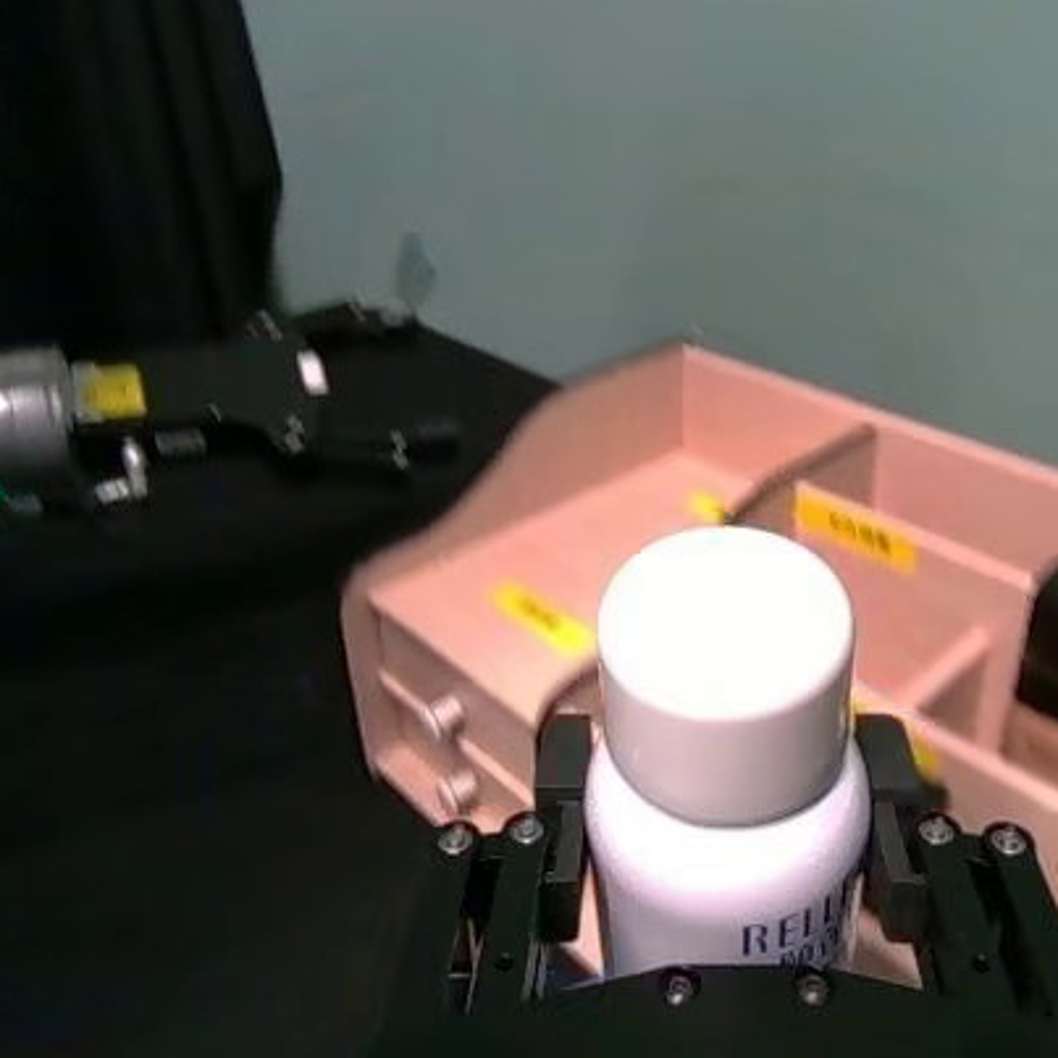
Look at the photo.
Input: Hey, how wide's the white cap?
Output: 3.1 centimeters.
